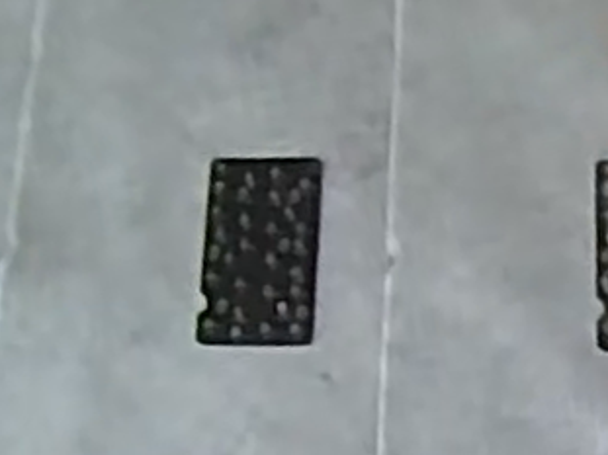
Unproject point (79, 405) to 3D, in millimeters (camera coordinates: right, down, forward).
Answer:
(-30, 24, 195)

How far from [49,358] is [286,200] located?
0.039 m

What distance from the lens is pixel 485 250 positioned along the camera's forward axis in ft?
0.644

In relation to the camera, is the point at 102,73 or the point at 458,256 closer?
the point at 458,256

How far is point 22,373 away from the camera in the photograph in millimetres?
198

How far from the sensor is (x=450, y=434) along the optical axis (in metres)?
0.186

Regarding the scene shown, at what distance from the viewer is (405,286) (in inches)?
7.71

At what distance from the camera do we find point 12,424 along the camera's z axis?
19.5 centimetres

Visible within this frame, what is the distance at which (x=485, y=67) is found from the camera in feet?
0.687

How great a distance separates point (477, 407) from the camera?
0.614 ft

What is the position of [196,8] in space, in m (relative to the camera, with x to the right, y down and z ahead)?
(-0.016, -0.033, 0.222)

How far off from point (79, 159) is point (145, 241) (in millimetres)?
17

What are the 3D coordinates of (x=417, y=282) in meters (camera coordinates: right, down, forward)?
(0.016, 0.007, 0.196)

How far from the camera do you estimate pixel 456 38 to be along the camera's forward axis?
0.213 metres

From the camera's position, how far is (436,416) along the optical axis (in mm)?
188

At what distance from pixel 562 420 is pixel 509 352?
0.012 metres

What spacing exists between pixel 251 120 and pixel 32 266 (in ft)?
0.124
